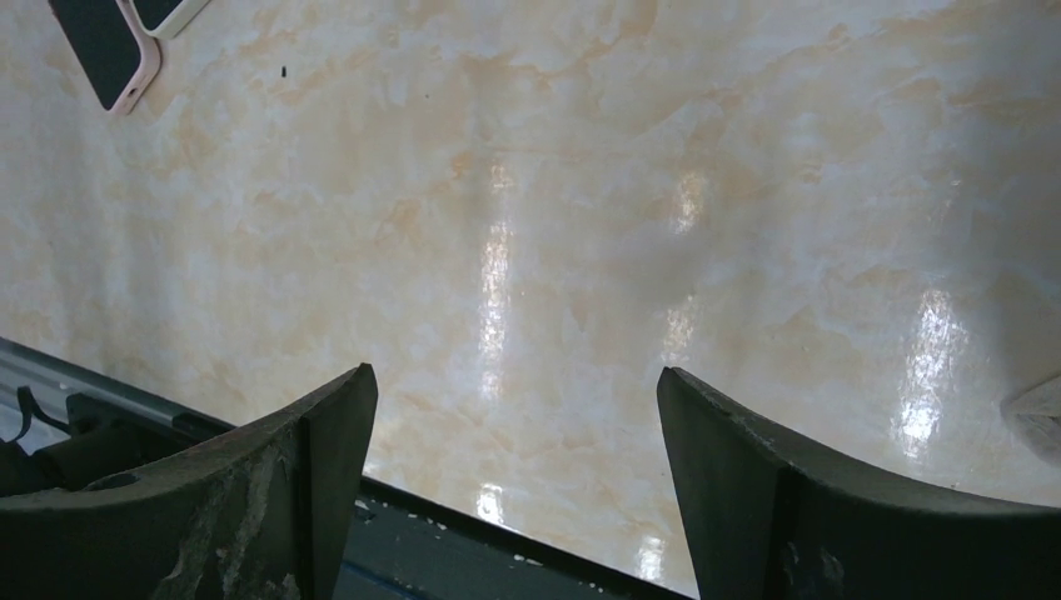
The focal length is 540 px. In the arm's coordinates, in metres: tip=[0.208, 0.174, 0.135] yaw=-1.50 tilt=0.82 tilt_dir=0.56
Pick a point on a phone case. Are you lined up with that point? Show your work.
Phone case: pixel (157, 31)
Going straight down, the gripper lands at: (638, 309)
Error right in the image ≈ -0.323 m
Error up in the image ≈ 0.163 m
Image right, in the arm's axes = (cos(yaw), sin(yaw)) = (cos(-1.50), sin(-1.50)) = (0.071, -0.997)
Image up, in the arm's axes = (-sin(yaw), cos(yaw)) = (0.997, 0.071)
Move = error right · image right + error up · image up = -0.323 · (0.071, -0.997) + 0.163 · (0.997, 0.071) = (0.140, 0.334) m
Target = tip + move = (0.208, 0.174) + (0.140, 0.334) = (0.348, 0.508) m
Distance to move = √(0.140² + 0.334²) = 0.362 m
Lined up (within 0.02 m)? 0.362 ≥ 0.02, so no
